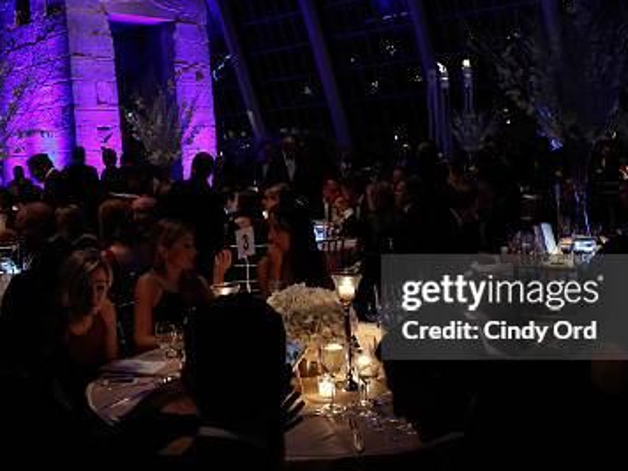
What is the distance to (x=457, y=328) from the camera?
9.99 ft

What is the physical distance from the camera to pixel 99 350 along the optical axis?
3.40 metres

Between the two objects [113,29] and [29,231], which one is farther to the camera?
[113,29]

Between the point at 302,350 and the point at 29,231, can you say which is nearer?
the point at 302,350

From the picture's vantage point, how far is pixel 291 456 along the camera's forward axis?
7.02 ft

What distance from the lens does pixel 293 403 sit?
2453mm

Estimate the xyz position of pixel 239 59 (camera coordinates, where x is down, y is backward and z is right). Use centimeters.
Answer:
(-604, -2482, -257)

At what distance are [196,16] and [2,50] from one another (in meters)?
3.30

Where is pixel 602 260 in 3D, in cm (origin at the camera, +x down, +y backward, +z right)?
(10, -309, 118)

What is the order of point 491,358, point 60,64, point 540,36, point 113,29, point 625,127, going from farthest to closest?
point 625,127
point 113,29
point 60,64
point 540,36
point 491,358

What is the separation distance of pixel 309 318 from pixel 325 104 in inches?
865

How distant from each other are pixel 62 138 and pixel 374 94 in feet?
51.9

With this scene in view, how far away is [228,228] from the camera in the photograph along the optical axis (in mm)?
7307

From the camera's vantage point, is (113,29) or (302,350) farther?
(113,29)

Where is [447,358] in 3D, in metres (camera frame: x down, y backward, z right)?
(0.43, -2.63, 0.46)

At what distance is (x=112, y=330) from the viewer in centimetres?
349

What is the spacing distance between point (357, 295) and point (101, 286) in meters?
1.26

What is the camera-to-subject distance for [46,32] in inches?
333

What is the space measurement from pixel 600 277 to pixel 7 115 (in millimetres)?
4867

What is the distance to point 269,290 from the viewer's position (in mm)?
5596

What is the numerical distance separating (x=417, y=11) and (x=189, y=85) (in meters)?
13.1

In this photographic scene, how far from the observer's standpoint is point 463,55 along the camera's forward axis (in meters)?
21.1

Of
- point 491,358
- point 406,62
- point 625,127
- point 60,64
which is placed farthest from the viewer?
point 406,62
